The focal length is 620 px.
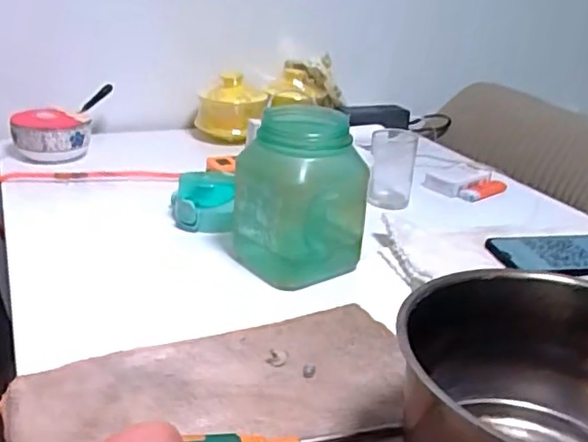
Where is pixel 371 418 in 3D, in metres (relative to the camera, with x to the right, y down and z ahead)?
(0.052, 0.133, 0.421)

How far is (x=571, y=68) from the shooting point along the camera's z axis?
1194 millimetres

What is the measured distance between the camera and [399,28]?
40.63 inches

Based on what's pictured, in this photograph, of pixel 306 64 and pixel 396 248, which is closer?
pixel 396 248

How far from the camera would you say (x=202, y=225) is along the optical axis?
671mm

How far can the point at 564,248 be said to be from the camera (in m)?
0.662

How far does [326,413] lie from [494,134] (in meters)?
0.831

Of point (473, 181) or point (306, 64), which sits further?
point (306, 64)

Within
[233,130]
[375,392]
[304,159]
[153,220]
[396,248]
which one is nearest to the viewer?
[375,392]

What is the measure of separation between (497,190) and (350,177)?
0.366 meters

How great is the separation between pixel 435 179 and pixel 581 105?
598mm

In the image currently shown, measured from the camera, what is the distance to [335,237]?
1.946 ft

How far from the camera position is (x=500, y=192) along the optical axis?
86.2cm

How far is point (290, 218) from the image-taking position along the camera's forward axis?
56.6cm

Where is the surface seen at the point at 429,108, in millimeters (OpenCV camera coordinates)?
(270, -225, 1247)

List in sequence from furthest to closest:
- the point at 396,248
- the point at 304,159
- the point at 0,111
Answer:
the point at 0,111, the point at 396,248, the point at 304,159

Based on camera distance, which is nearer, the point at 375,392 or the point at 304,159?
the point at 375,392

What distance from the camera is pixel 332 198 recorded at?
1.849 ft

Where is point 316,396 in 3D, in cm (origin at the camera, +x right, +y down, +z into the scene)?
(1.6, 12.4, 44.0)

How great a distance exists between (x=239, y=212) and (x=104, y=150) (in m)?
0.494

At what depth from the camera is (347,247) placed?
59.9cm

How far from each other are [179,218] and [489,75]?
0.765 meters

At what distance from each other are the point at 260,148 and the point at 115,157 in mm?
515
